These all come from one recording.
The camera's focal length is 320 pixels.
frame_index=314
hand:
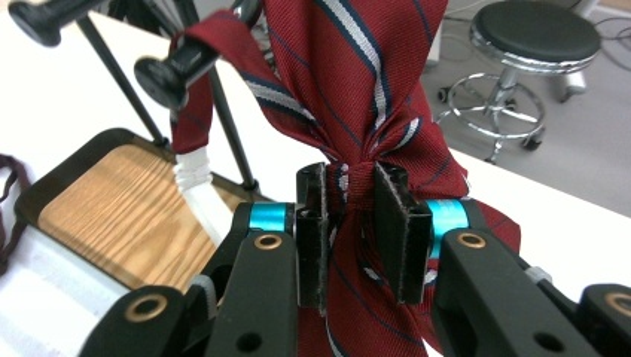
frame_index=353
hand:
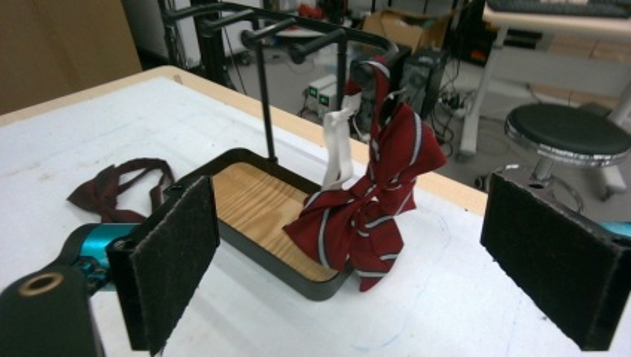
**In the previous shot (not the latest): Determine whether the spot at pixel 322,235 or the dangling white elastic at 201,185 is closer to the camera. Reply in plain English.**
From the camera's viewpoint, the closer of the spot at pixel 322,235 and the dangling white elastic at 201,185 is the spot at pixel 322,235.

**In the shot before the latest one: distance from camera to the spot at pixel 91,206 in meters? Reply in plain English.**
The depth of the spot at pixel 91,206 is 0.254m.

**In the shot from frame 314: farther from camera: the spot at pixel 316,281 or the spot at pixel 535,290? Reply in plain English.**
Of the spot at pixel 316,281 and the spot at pixel 535,290, the camera is farther from the spot at pixel 316,281.

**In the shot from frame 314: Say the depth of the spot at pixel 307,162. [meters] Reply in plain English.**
From where the picture was taken, the spot at pixel 307,162 is about 0.296m away.

